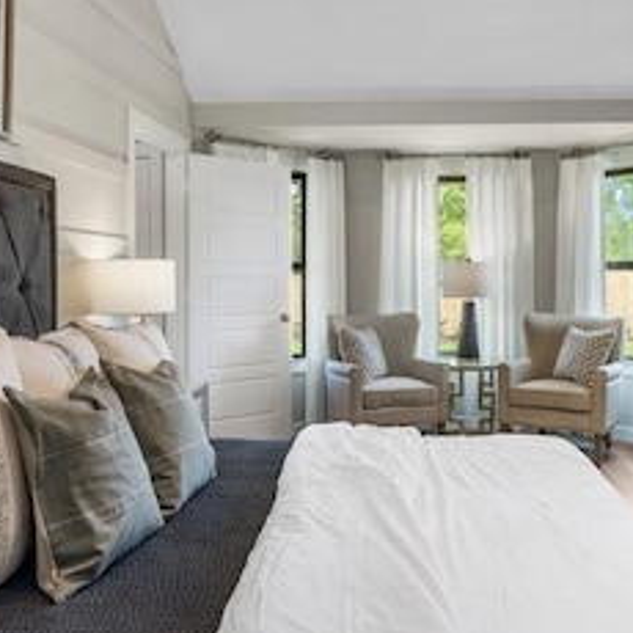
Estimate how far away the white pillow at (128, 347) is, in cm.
208.6
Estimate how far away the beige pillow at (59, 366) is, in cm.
179.8
